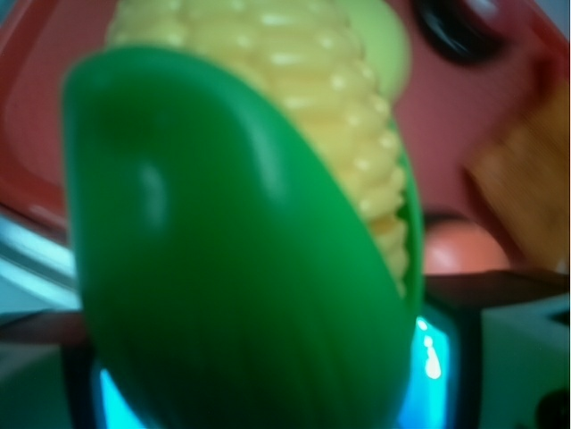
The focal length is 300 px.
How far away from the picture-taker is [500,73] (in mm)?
193

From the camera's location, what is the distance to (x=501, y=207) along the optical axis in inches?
7.21

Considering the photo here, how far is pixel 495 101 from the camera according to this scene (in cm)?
19.4

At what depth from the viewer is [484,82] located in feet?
0.628

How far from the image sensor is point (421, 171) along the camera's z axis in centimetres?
18.7

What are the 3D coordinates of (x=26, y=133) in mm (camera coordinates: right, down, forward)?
(-130, -45, 145)

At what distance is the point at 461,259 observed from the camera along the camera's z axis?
16.2 cm

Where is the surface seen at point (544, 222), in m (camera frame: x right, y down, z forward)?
(0.181, 0.002, 0.179)

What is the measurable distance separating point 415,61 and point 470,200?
100 millimetres

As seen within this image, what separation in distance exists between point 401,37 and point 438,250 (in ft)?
0.375

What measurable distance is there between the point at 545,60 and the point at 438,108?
0.120 m

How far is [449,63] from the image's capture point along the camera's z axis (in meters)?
0.185

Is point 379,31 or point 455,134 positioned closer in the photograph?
point 379,31

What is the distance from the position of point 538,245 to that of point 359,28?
18.4cm

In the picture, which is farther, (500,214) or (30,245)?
(500,214)

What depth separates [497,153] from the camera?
0.182m

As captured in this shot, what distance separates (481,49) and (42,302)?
0.302m

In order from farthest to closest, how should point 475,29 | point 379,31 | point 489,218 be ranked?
point 489,218 > point 475,29 > point 379,31

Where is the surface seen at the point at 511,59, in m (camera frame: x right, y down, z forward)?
(0.177, -0.117, 0.195)

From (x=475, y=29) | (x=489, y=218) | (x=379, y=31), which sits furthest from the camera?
(x=489, y=218)

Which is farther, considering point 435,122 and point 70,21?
point 435,122

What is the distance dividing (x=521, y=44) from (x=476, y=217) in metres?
0.139

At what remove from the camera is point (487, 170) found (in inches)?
7.21
